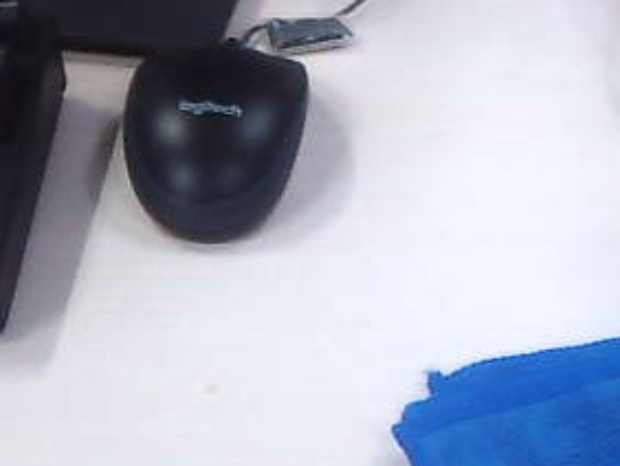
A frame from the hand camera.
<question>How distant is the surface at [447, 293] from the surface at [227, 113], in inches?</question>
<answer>around 3.7 inches</answer>
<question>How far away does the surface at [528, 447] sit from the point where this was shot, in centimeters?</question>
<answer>around 25.8 centimeters</answer>
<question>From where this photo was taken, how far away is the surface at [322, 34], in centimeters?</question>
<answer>around 44.3 centimeters</answer>
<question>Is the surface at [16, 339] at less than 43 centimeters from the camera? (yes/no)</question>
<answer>yes</answer>
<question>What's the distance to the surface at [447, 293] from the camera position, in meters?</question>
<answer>around 0.317 meters</answer>
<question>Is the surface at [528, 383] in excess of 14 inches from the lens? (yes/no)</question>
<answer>no</answer>
